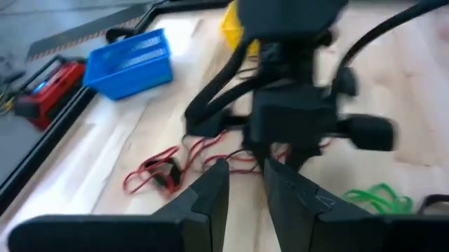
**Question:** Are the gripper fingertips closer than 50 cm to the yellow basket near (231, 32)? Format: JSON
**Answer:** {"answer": true}

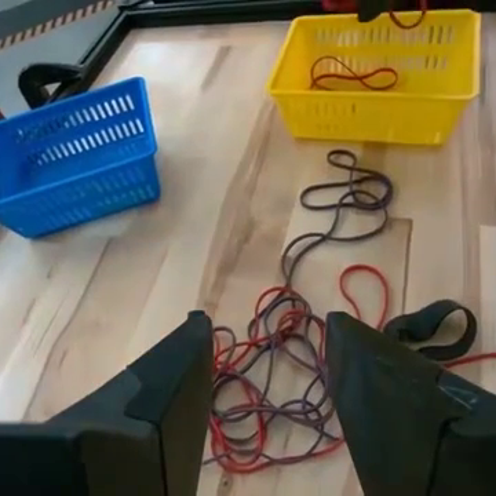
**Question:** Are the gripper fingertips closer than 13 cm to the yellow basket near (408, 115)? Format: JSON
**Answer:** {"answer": false}

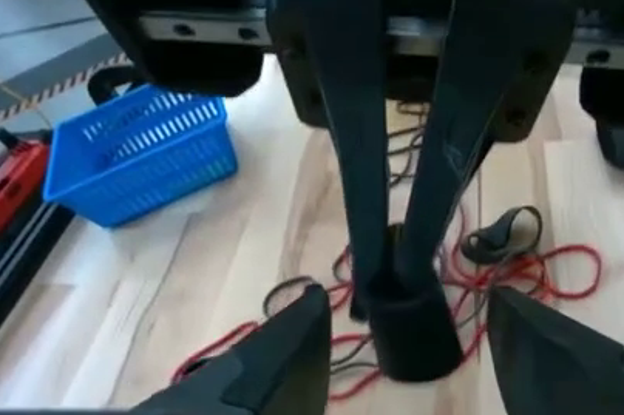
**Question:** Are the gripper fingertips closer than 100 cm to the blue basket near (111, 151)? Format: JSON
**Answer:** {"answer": true}

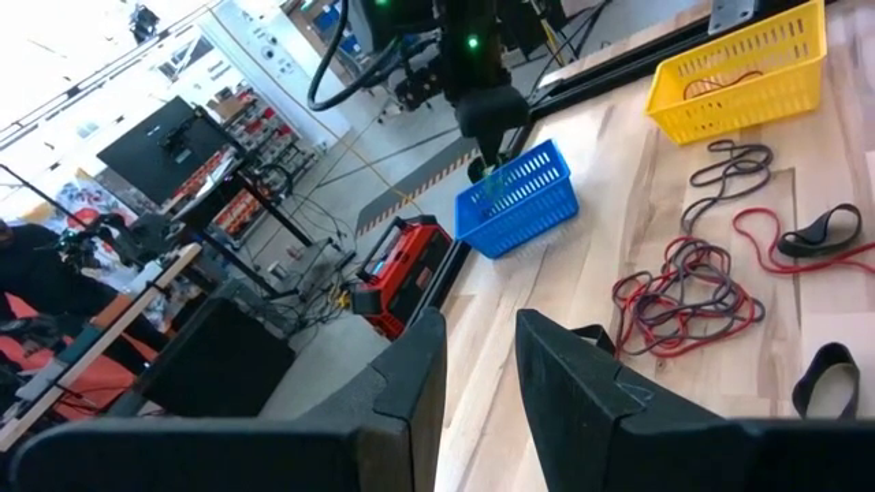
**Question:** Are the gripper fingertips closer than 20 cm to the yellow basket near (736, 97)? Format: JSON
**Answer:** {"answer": false}

